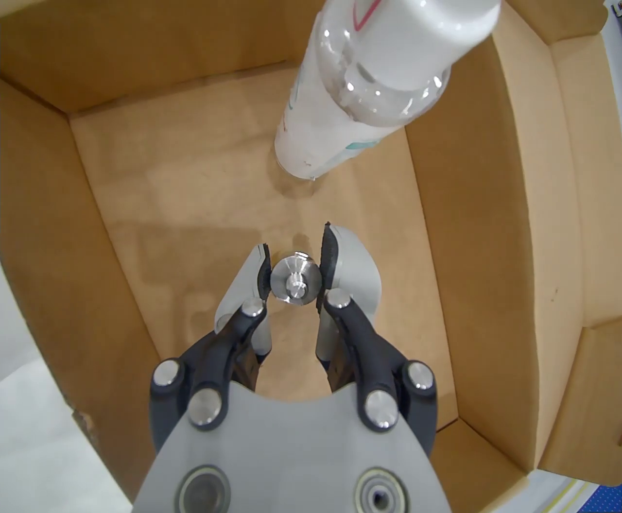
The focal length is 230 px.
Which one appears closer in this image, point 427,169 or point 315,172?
point 315,172

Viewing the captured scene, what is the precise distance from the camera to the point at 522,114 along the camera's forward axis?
10.9 centimetres

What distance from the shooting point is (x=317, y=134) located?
87 millimetres

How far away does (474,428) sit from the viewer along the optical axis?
0.609ft

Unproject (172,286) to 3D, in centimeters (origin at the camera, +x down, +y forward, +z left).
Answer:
(2.4, 14.1, 8.0)

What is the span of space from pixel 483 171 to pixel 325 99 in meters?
0.109

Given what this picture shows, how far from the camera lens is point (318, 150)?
9.8 cm

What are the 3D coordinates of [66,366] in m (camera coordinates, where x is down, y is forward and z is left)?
(0.045, 0.082, 0.089)

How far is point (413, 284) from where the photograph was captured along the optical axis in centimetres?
17.7

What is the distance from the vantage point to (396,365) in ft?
0.241

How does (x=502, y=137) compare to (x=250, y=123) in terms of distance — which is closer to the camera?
(x=502, y=137)

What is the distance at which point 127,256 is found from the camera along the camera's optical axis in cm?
13.5

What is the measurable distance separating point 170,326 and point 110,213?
75 millimetres

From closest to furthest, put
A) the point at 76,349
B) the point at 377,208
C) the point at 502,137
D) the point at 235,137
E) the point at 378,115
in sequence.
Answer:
the point at 378,115
the point at 76,349
the point at 502,137
the point at 235,137
the point at 377,208

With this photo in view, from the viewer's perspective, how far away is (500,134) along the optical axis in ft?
0.359

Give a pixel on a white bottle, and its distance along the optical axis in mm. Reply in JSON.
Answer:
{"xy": [359, 76], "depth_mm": 55}

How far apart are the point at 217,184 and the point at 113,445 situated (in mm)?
135

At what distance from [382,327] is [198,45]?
20.5cm
